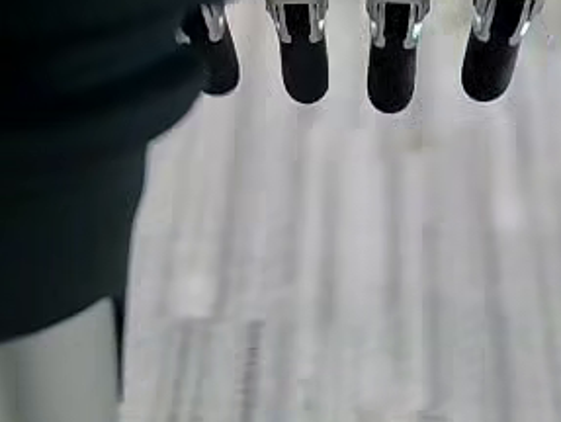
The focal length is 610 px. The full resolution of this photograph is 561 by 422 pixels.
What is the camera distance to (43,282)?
0.208 ft

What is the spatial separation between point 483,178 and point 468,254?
102 millimetres

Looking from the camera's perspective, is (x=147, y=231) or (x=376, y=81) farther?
(x=147, y=231)

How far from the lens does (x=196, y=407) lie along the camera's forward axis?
0.58 m

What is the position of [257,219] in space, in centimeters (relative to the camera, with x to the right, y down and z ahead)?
(-2.4, 1.0, 66.8)

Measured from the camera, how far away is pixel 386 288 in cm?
63.5

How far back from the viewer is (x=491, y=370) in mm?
598

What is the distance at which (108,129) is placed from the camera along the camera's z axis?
0.210 ft

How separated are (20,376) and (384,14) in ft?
0.41

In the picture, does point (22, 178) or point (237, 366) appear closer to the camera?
point (22, 178)

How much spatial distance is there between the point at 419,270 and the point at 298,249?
0.13m

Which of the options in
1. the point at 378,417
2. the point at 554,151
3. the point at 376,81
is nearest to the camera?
the point at 376,81

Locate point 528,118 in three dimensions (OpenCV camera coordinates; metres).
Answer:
(0.312, -0.117, 0.738)

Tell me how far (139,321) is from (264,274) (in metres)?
0.13

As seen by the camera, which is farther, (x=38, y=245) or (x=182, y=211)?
(x=182, y=211)

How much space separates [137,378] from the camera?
592 mm

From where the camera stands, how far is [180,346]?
60.4cm

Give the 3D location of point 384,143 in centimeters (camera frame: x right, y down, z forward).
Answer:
(12.3, -8.0, 71.8)

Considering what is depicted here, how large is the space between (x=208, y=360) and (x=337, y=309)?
0.14 m

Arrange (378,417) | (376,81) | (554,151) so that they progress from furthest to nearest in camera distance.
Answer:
(554,151) > (378,417) > (376,81)

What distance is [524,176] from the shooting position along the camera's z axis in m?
0.70

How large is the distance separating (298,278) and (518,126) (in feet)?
1.12

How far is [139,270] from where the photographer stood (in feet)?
2.10
